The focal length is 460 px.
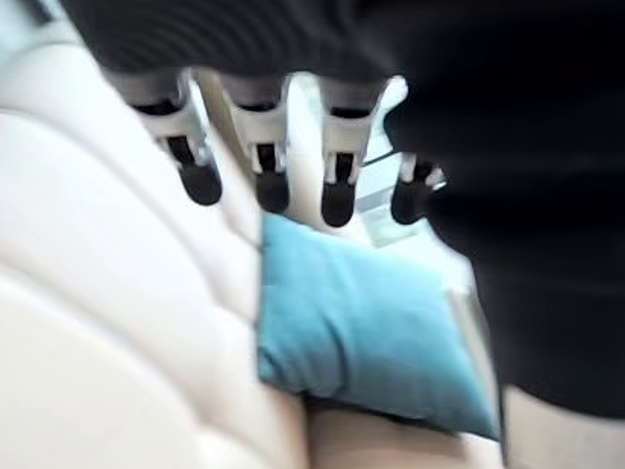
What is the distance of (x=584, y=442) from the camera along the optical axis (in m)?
0.066

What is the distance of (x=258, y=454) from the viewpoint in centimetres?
48.4

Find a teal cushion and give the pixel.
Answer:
(364, 339)

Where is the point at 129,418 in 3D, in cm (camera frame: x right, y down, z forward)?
(-14.1, 14.1, 34.3)

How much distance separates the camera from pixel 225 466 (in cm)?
42.5

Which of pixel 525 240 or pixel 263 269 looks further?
pixel 263 269

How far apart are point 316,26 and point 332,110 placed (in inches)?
2.73

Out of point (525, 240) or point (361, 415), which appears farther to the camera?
point (361, 415)

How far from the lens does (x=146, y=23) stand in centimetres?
7.3

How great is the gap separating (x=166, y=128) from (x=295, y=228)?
679 mm

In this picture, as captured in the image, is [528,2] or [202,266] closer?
[528,2]

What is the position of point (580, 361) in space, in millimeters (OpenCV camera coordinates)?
(37, 17, 59)

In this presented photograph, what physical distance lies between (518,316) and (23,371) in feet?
1.041

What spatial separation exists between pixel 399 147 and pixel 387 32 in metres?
0.014

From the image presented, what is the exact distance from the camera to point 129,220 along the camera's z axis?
1.564 feet

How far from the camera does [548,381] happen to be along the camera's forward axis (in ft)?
0.211

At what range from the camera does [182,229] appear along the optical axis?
559 millimetres

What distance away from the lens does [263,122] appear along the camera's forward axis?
14.1 cm
